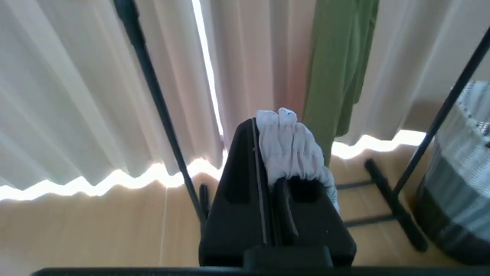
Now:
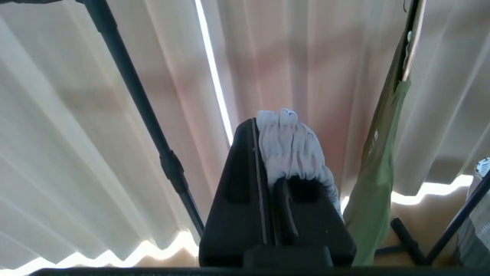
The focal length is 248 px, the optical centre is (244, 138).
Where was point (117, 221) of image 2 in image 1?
[87, 140]
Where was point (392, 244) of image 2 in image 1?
[363, 179]
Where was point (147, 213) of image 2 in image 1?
[118, 131]
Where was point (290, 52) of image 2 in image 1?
out of view
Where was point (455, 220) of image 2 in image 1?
[423, 140]
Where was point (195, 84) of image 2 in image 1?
out of view
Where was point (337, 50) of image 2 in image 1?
out of view
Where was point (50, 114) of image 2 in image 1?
out of view
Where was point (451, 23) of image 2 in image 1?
out of view
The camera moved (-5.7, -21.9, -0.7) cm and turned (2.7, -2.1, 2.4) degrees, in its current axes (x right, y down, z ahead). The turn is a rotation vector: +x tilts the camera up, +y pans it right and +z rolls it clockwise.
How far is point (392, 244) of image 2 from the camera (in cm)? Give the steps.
In image 1: (363, 179)
Lens distortion: small
Corrected for the turn = (363, 179) rotated by (-2.7, 2.1, -2.4) degrees = (377, 187)
Parallax in y = 187 - 244 = -57 px
Pixels from centre = 187 - 138 = 49 px
Depth = (focal length * move down - pixels from centre * move ahead) / parallax = (248 * (-21.9) - 49 * (-0.7)) / (-57) = (-5431.2 - (-34.3)) / (-57) = -5396.9 / (-57) = 94.7 cm
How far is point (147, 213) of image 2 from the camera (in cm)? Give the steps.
In image 1: (118, 131)
Lens distortion: small
Corrected for the turn = (118, 131) rotated by (-2.7, 2.1, -2.4) degrees = (129, 148)
Parallax in y = 148 - 213 = -65 px
Pixels from centre = 148 - 138 = 10 px
Depth = (focal length * move down - pixels from centre * move ahead) / parallax = (248 * (-21.9) - 10 * (-0.7)) / (-65) = (-5431.2 - (-7)) / (-65) = -5424.2 / (-65) = 83.4 cm
